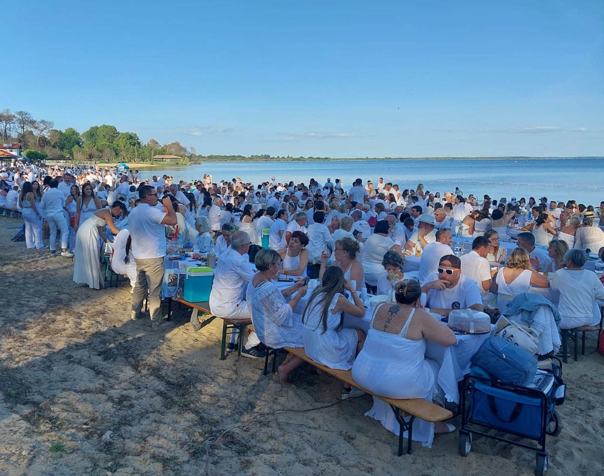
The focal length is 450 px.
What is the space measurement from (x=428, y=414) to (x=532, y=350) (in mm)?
933

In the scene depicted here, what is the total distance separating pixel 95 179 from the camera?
20672 millimetres

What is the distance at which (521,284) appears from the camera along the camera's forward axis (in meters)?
4.59

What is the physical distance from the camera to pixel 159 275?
5.46 metres

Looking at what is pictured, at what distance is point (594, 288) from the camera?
4645 mm

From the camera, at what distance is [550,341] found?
12.0 feet

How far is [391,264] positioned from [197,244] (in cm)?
376

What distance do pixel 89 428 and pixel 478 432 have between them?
2788mm

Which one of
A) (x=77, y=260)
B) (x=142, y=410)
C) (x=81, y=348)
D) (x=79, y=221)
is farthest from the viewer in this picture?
(x=79, y=221)

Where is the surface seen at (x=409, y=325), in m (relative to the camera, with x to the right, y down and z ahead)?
(0.74, 0.61, 3.09)

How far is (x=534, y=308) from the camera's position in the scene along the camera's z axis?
358 cm

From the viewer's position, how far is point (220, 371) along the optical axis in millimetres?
4438

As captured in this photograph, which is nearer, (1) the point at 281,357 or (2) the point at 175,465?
(2) the point at 175,465

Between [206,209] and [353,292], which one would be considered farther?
[206,209]

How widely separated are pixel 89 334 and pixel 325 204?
7129mm

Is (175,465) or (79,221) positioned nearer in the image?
(175,465)

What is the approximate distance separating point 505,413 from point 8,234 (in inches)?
506

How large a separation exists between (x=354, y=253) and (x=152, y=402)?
2.30 metres

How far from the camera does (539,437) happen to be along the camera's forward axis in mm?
2873

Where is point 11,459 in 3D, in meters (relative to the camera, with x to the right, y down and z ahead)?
(-1.80, 1.37, 2.77)

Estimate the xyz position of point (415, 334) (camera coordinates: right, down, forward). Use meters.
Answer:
(0.78, 0.66, 3.07)

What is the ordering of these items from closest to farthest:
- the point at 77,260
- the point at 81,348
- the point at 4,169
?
1. the point at 81,348
2. the point at 77,260
3. the point at 4,169

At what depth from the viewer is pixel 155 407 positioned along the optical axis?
366cm
